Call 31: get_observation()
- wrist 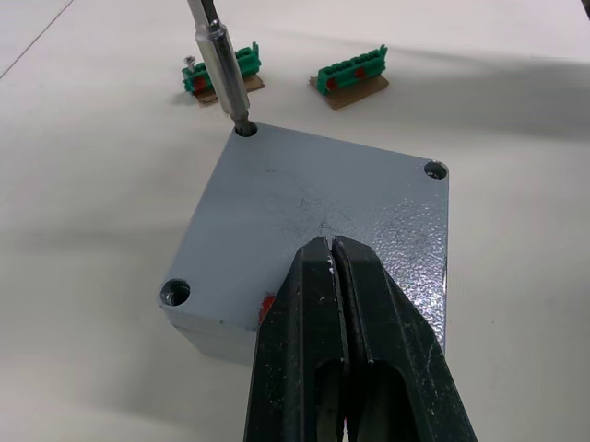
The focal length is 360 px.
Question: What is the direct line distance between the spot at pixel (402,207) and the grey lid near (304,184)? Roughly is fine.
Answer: 3 cm

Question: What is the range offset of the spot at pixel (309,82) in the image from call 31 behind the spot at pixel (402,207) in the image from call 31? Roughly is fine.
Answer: 14 cm

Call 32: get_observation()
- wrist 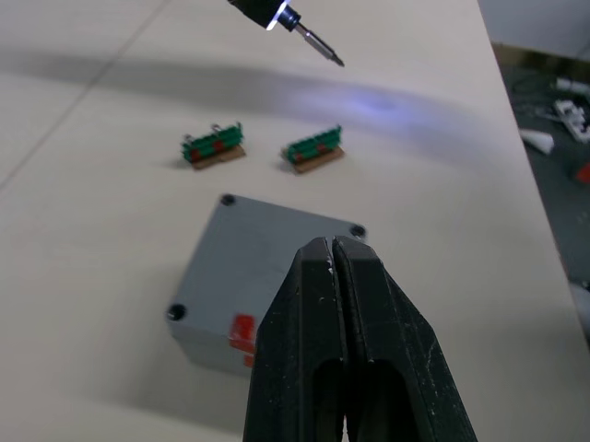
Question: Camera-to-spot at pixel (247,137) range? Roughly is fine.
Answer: 31 cm

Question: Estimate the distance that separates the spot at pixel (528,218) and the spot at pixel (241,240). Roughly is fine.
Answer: 24 cm

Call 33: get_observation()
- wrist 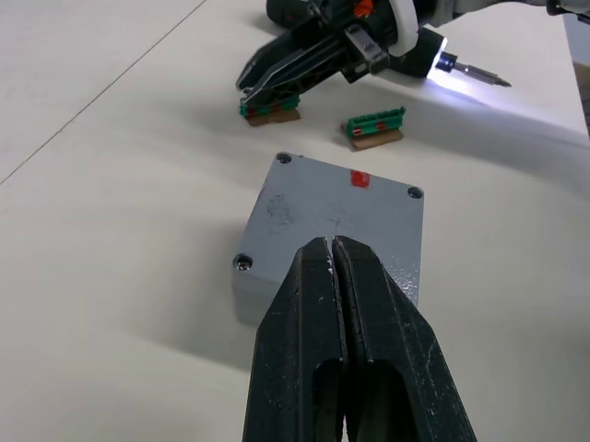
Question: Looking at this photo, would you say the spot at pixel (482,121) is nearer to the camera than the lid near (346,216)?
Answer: no

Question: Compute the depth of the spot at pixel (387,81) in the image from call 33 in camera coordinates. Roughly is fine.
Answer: 35 cm

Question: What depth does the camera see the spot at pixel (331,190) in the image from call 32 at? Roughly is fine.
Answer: 28 cm

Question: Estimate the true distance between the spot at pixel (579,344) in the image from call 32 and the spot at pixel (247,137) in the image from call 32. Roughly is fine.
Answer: 28 cm

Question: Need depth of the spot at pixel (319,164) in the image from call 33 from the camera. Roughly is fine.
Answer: 18 cm

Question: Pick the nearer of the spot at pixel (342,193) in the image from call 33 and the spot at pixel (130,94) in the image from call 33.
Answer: the spot at pixel (342,193) in the image from call 33

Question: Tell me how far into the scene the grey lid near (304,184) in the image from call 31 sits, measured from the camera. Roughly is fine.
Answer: 12 cm

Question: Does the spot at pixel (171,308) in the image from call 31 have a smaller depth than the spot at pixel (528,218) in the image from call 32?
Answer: yes

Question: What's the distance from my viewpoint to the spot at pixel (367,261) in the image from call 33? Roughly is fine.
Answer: 8 cm

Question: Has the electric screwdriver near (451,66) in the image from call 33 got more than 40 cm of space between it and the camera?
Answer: no

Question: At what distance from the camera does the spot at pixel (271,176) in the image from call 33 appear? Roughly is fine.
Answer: 17 cm

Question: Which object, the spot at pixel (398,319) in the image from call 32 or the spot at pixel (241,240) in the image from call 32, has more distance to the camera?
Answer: the spot at pixel (241,240) in the image from call 32

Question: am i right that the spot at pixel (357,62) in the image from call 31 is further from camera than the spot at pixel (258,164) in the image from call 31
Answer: yes

